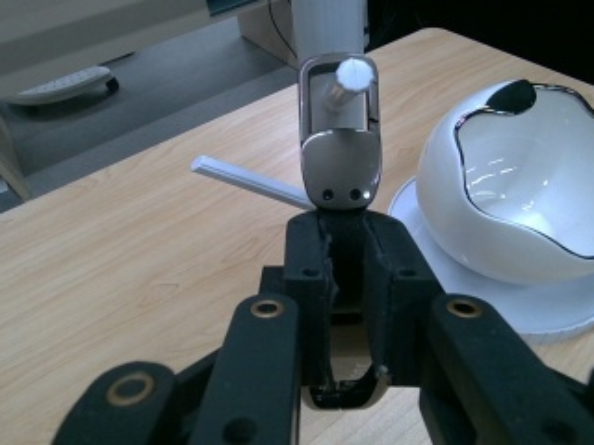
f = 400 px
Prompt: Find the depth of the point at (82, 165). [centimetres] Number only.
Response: 144.2

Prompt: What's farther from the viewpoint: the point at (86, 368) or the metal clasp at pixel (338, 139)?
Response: point at (86, 368)

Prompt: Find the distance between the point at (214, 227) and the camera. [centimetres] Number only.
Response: 35.2

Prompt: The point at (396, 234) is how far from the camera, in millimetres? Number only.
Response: 102

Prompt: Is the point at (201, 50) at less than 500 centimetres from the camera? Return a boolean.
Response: True

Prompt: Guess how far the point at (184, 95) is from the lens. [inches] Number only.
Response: 67.2

